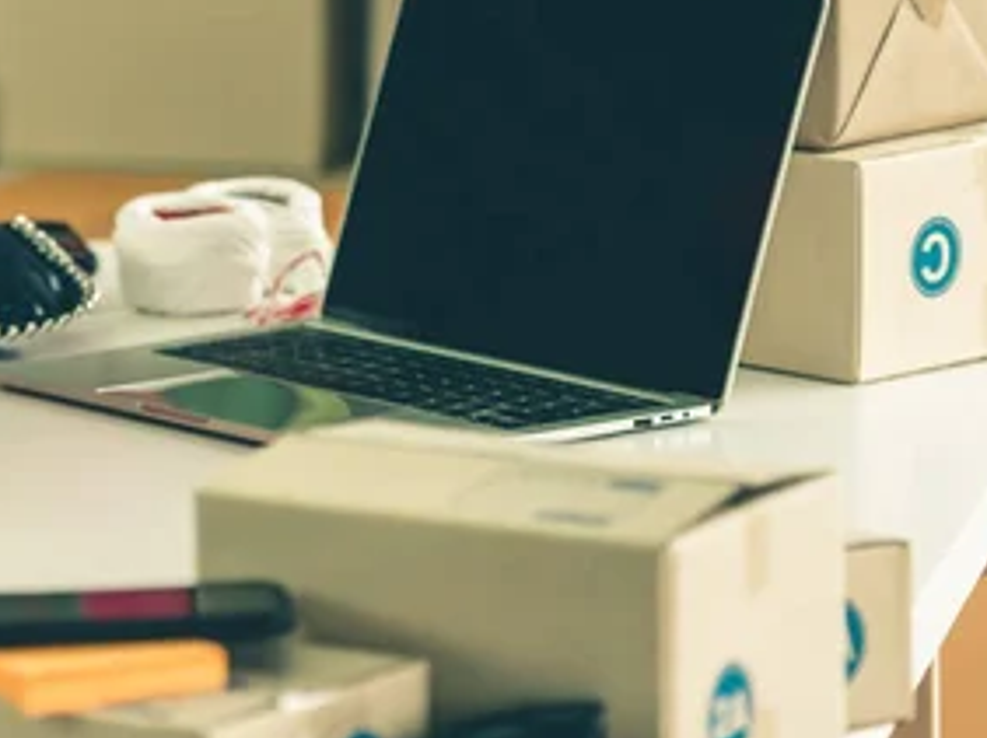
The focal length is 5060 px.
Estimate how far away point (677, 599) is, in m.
1.864
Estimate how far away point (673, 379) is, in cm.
242.1
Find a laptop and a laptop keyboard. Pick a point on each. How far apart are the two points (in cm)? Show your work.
Laptop: at (519, 215), depth ≈ 251.3 cm
Laptop keyboard: at (411, 379), depth ≈ 247.3 cm
Offset across the image ≈ 9.7 cm
Depth offset = 251.3 − 247.3 = 4.0 cm
Total distance = √(offset across the image² + depth offset²) = √(9.7² + 4.0²) = 10.5 cm
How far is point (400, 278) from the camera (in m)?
2.565
